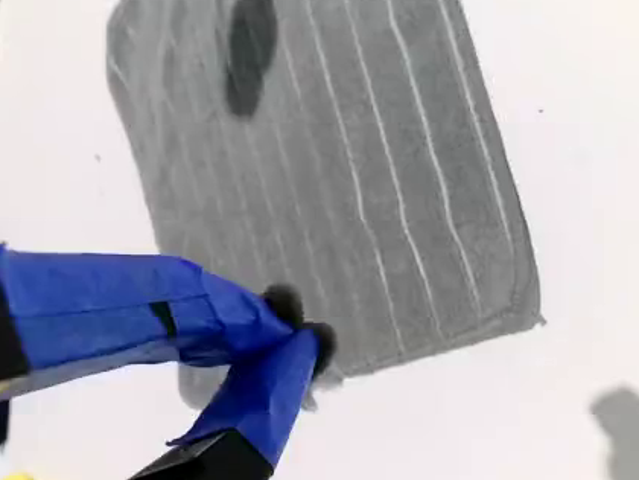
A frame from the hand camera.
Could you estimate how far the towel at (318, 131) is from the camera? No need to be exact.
36 cm
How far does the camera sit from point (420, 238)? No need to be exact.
30 cm
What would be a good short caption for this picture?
Blue gripper at the edge of a striped cloth
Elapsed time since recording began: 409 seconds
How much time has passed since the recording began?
409 seconds have passed since the recording began.
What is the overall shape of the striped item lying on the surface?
Roughly rectangular with rounded corners
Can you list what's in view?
A grey cloth with pale stripes on a white surface, a blue gripper with dark tips, and some dark shadows.
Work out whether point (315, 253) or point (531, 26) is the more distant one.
Point (315, 253)
